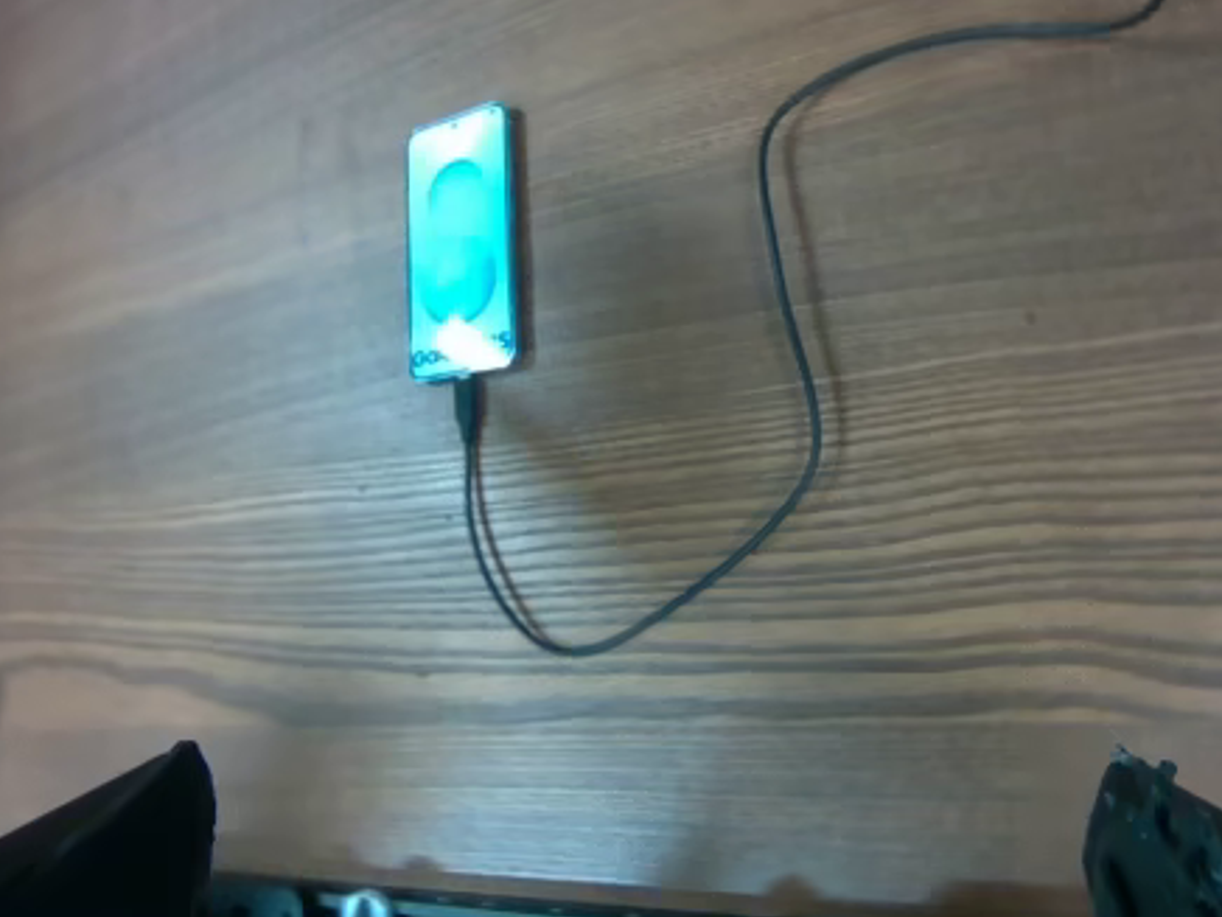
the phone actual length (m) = 0.146
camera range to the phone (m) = 0.499
